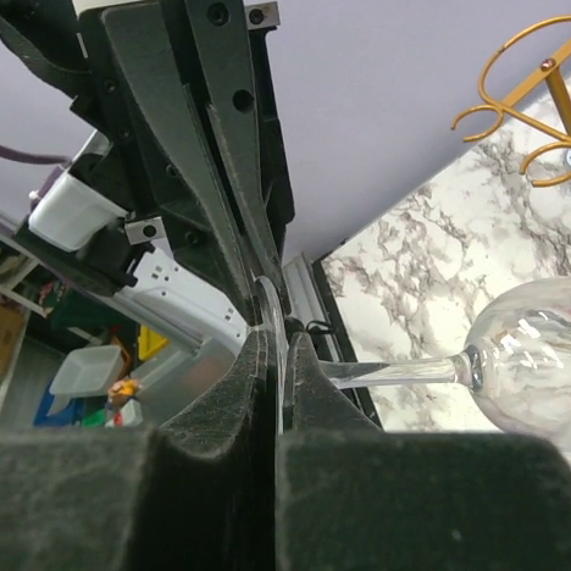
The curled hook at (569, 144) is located 22.4 cm from the end effector's fingertips.
